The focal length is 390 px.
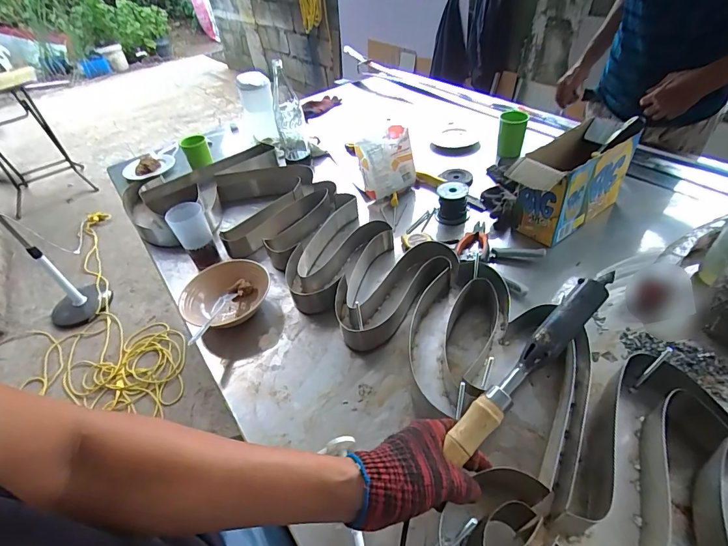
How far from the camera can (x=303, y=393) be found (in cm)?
61.5

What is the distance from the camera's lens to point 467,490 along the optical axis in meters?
0.36

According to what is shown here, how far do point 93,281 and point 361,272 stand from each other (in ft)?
6.15

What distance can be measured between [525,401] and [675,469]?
18.4cm

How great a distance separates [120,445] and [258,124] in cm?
123.1

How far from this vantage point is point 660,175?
0.96 m

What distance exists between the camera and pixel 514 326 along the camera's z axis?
622mm

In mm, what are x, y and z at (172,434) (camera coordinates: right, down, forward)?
(-164, 138, 333)

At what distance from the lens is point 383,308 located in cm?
72.6

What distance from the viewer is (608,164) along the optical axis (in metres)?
0.77

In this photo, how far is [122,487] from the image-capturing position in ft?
0.98

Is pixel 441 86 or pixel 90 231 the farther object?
pixel 90 231

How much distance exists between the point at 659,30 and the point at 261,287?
1.12 metres

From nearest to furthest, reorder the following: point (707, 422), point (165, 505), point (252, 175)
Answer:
point (165, 505)
point (707, 422)
point (252, 175)

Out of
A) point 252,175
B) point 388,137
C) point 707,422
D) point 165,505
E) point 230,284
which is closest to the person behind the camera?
point 165,505

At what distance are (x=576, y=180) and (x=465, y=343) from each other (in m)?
0.37

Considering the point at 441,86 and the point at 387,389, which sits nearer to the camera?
the point at 387,389

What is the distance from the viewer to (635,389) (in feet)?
1.80

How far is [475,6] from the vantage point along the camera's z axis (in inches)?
88.02

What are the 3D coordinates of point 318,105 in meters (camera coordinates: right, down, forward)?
(-0.173, -0.633, 1.470)

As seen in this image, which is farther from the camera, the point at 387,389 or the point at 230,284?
the point at 230,284

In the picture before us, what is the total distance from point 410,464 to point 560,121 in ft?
4.07

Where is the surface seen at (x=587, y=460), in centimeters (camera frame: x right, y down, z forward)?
(28.6, 24.1, 49.9)
